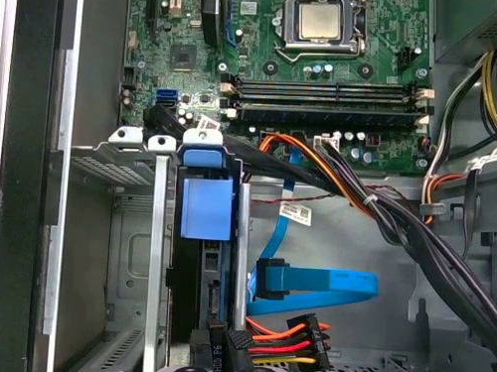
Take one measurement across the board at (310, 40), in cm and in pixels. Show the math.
Actual size ~ 24.3 cm
Endpoints: (129, 40), (427, 40)
Size in the image = 427 - 129 = 298 px
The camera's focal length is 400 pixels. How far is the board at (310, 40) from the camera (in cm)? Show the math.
Distance from the camera = focal length * actual size / size in the image = 400 * 24.3 / 298 = 32.6 cm
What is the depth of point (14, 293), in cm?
15.6
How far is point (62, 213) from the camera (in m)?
0.17
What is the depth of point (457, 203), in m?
0.26
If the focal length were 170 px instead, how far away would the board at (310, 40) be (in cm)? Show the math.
Distance from the camera = focal length * actual size / size in the image = 170 * 24.3 / 298 = 13.9 cm
